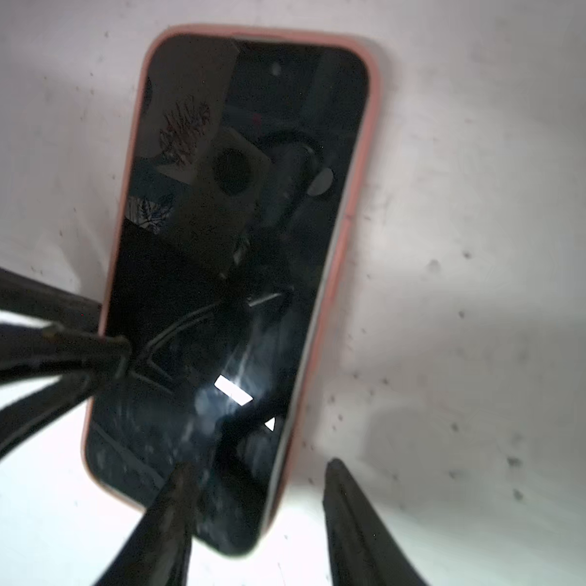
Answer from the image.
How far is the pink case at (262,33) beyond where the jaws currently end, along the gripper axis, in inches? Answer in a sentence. Ignoring sideways offset, the pink case at (262,33) is ahead of the fingertips along the approach axis by 2.2 in.
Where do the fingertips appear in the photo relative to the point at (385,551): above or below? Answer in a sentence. The fingertips appear above the point at (385,551) in the photo.
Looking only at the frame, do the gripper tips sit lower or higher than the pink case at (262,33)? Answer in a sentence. In the frame, the gripper tips appear lower than the pink case at (262,33).
